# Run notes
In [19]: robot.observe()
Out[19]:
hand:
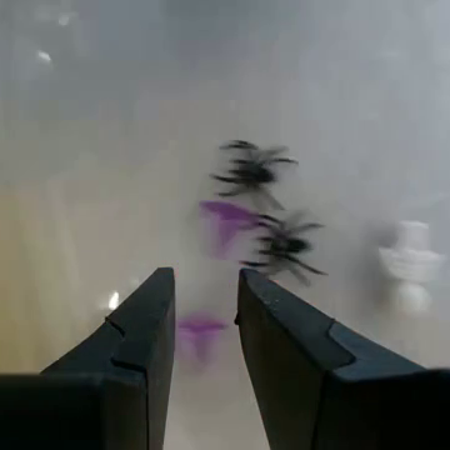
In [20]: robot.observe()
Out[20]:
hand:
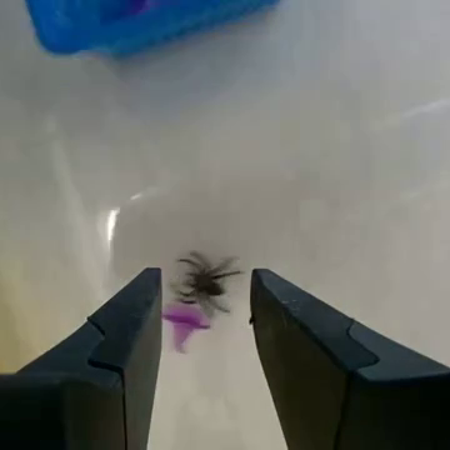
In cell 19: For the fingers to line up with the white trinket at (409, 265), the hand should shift 7.7cm to the right.
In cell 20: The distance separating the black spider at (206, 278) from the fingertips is 9.0cm.
